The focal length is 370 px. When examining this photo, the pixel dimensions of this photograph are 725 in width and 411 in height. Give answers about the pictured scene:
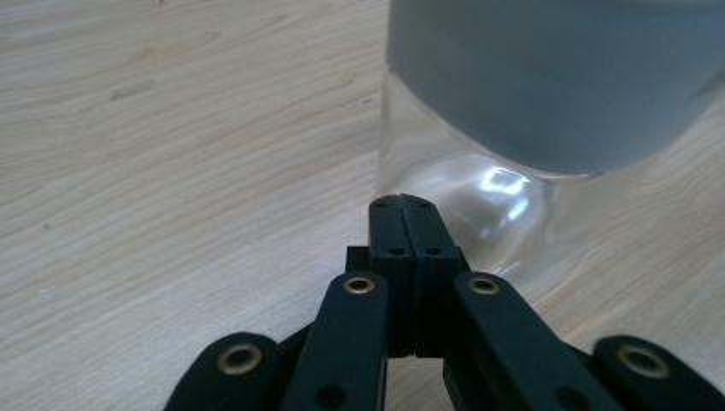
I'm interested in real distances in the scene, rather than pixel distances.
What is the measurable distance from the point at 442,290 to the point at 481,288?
1.1 cm

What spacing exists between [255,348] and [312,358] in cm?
1.1

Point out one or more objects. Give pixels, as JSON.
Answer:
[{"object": "jar", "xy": [479, 206]}]

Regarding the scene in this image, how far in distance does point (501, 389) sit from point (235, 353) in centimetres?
4.1

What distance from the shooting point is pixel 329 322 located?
0.207ft

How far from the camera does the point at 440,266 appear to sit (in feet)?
0.271

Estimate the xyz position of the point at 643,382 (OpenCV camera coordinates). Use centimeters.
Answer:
(3.9, 2.5, 5.1)

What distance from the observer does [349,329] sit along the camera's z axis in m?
0.061

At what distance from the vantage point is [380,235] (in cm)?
9.4

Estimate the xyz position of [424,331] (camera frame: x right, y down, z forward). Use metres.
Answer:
(0.014, 0.029, 0.085)

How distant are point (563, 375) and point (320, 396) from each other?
0.110ft

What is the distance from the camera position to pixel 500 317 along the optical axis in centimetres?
6.4

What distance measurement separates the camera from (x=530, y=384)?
49 millimetres

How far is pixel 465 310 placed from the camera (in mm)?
68

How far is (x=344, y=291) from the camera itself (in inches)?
2.83
